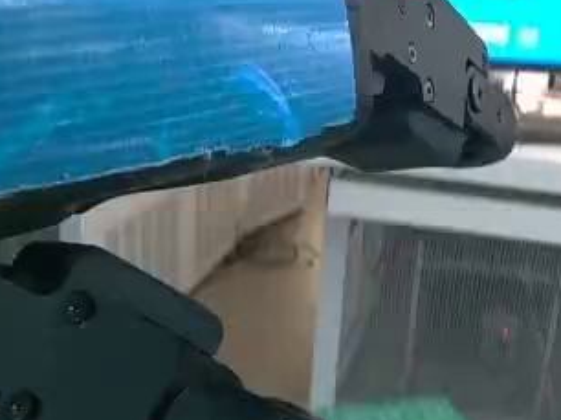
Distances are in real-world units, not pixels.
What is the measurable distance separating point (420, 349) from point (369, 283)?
196 millimetres

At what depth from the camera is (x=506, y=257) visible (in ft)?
4.790

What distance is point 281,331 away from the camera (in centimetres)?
231.7

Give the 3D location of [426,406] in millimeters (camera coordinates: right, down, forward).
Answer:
(90, 121, 429)

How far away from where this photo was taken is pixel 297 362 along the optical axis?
2.120 metres

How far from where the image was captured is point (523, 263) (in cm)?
145.1

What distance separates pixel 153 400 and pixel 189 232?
2.311 meters

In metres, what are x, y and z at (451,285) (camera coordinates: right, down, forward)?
(0.369, 0.162, 1.514)

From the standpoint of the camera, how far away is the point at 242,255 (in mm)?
2962

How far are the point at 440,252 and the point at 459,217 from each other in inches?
13.70

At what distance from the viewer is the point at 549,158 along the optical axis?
112.0 cm

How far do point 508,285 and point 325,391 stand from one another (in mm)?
473

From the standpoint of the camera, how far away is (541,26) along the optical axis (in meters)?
1.216

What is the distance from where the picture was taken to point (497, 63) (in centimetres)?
124.4

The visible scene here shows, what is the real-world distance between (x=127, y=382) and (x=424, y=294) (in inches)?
57.39

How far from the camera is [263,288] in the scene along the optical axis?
2.647 metres

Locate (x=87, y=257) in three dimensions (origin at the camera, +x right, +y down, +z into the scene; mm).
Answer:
(-33, 8, 126)
